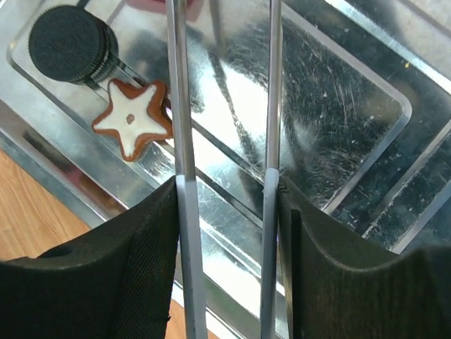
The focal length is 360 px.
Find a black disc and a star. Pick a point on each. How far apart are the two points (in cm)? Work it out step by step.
Black disc: pixel (71, 38), depth ≈ 21.1 cm
Star: pixel (133, 120), depth ≈ 20.8 cm
Difference across the image ≈ 6.2 cm
Depth difference = 21.1 - 20.8 = 0.3 cm
Distance = sqrt(difference across the image^2 + depth difference^2) = sqrt(6.2^2 + 0.3^2) = 6.2 cm
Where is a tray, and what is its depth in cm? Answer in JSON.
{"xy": [443, 145], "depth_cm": 20.1}
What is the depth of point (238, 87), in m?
0.21
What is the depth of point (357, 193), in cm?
20.7
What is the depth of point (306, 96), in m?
0.21
